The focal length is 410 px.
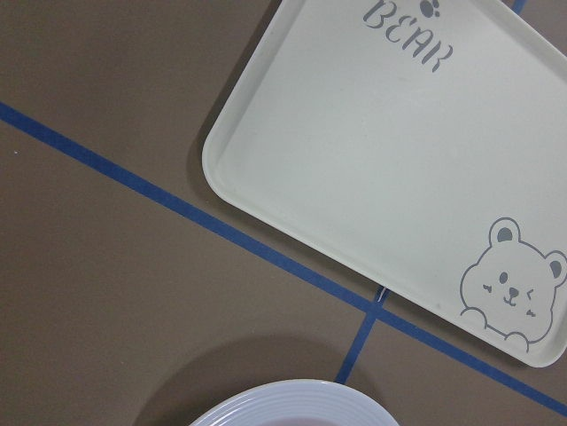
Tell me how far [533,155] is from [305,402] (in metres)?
0.30

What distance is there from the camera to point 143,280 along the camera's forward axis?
29.0 cm

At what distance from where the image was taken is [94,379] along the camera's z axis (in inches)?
11.11

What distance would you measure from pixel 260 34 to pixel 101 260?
0.658 feet

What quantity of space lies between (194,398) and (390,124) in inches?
10.26

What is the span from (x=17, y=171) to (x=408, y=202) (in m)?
0.29

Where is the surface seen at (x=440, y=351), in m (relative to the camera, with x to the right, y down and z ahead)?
(0.137, 0.118, 0.359)

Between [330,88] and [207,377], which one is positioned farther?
[330,88]

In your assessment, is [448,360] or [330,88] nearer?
[330,88]

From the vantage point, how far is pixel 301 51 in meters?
0.32

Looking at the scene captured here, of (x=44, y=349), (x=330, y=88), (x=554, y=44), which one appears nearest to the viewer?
(x=44, y=349)

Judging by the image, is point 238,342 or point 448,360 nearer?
point 238,342

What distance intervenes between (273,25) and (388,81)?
0.10 metres

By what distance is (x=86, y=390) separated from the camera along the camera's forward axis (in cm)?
28.1

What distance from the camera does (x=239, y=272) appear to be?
12.17 inches

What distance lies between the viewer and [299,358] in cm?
32.3

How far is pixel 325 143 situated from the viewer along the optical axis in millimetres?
323

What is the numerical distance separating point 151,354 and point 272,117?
193 mm

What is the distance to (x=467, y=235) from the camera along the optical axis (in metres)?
0.36

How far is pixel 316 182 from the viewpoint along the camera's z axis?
322 millimetres

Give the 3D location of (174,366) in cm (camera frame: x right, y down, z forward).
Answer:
(-7.9, 10.8, 29.7)

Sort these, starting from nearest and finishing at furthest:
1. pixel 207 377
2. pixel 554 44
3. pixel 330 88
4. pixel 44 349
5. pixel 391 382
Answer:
pixel 44 349 < pixel 207 377 < pixel 330 88 < pixel 391 382 < pixel 554 44

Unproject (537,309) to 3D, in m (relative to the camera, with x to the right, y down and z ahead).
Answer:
(0.238, 0.088, 0.386)
